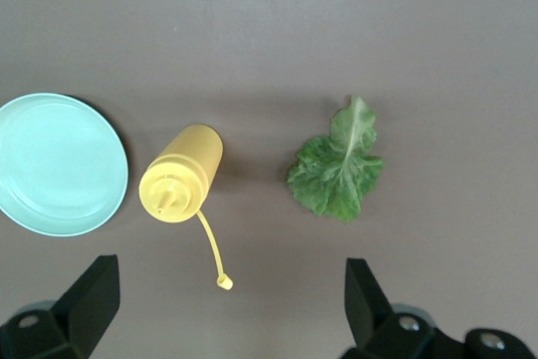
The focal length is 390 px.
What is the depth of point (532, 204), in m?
0.534
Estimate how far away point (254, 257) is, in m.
0.560
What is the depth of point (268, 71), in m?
0.501
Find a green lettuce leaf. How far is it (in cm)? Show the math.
Position in the image: (339, 168)
Opposite edges: (312, 211), (370, 109)
Span in pixels = √((370 − 312)² + (211 − 109)²) = 117 px
True span ≈ 16.0 cm
Distance from the camera = focal length × true span / span in pixels = 390 × 16.0 / 117 = 53.3 cm
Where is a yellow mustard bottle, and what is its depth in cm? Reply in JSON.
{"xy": [181, 175], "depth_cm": 36.0}
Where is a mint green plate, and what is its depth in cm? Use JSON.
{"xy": [53, 164], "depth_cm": 52.7}
